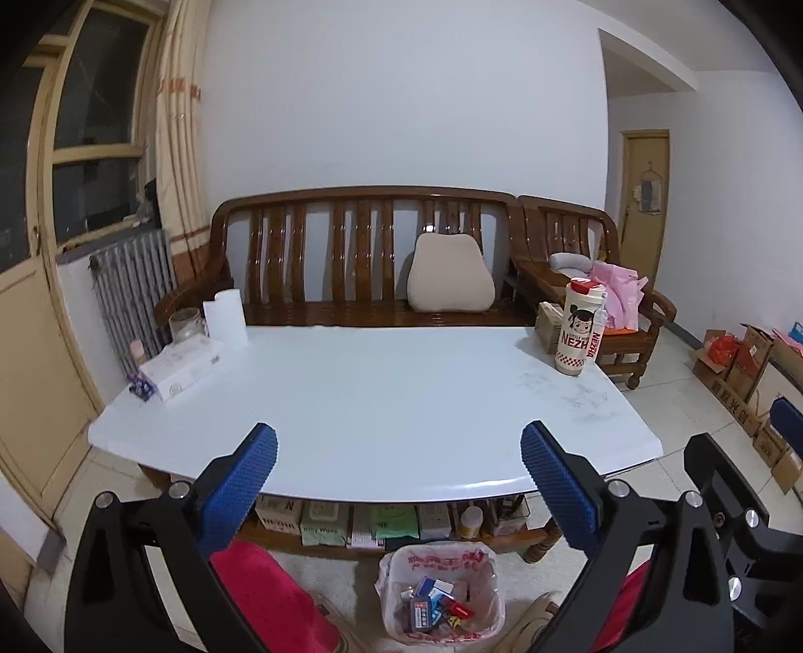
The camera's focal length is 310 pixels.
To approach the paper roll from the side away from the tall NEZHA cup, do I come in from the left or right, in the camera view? left
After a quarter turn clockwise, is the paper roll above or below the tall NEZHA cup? above
